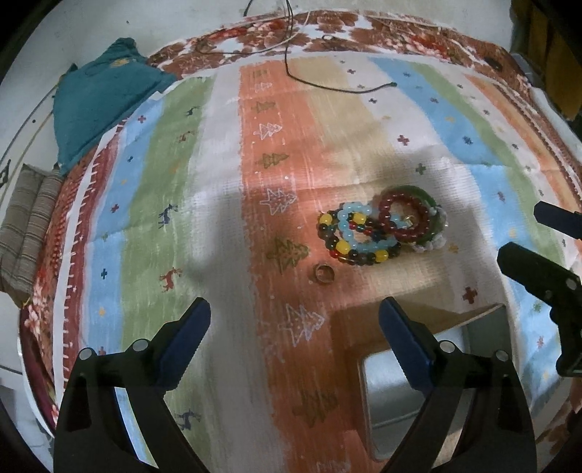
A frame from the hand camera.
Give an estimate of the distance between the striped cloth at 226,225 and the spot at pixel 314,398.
7.8 inches
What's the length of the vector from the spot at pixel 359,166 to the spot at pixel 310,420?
11.2 inches
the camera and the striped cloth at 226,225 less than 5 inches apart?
no
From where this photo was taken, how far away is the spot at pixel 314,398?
6.4 inches
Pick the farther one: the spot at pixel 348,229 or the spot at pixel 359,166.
the spot at pixel 359,166
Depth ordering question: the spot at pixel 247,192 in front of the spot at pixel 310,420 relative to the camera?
no
